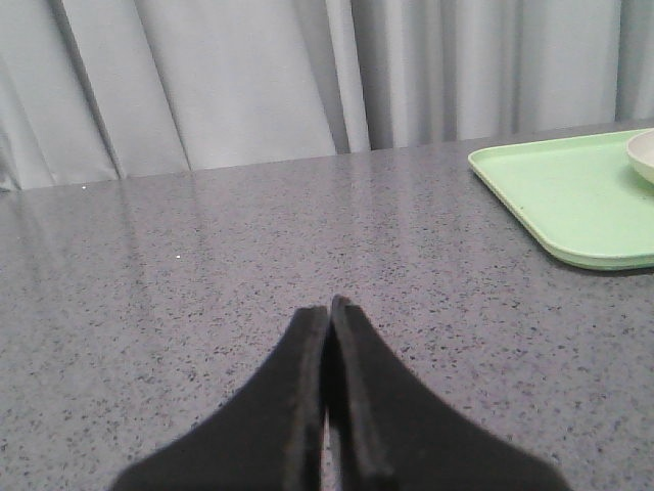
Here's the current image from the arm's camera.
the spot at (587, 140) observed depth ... 52.6 cm
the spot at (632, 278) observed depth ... 29.1 cm
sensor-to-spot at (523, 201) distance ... 41.7 cm
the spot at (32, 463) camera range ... 21.7 cm
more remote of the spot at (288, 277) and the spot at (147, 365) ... the spot at (288, 277)
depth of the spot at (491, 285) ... 30.2 cm
